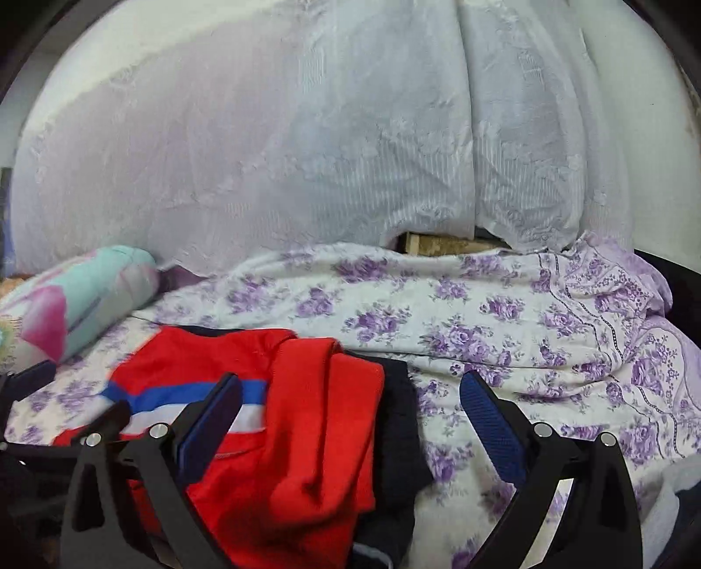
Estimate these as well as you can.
The nearer to the camera, of the purple-flowered bedsheet seen at column 504, row 315 and the spot at pixel column 499, row 219, is the purple-flowered bedsheet seen at column 504, row 315.
The spot at pixel column 437, row 447 appears at a camera distance of 178 millimeters.
Between the spot at pixel column 410, row 281 and the purple-flowered bedsheet seen at column 504, row 315, the distance is 125 millimeters.
Between the spot at pixel column 396, row 409 and the spot at pixel column 217, row 253, the greater distance from the camera belongs to the spot at pixel column 217, row 253.
The range from the camera to the spot at pixel column 495, row 176 is 330 millimeters.
Seen from the camera, the spot at pixel column 410, row 281 lies at a depth of 325 millimeters.
The spot at pixel column 204, row 153 has a depth from the camera of 376 millimeters.
The spot at pixel column 437, row 447 and the spot at pixel column 204, row 153 are 535 millimeters apart.
